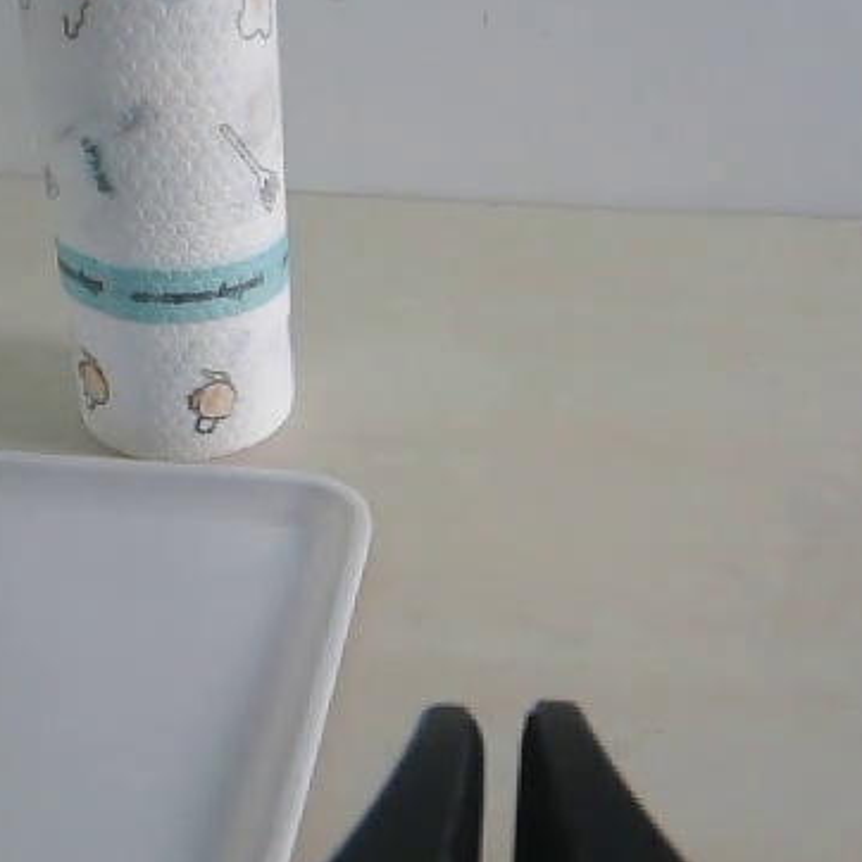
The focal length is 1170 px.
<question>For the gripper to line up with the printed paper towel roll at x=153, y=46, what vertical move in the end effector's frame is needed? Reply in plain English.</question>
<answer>For the arm to point straight at the printed paper towel roll, its up/down shift in the gripper's own frame is 6.8 cm up.</answer>
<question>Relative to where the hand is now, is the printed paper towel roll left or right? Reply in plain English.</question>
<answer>To reach the printed paper towel roll, the hand has to go left.</answer>
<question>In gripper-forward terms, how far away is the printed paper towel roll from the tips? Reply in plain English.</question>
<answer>For the fingertips to be even with the printed paper towel roll, the arm must advance 28.6 cm.</answer>
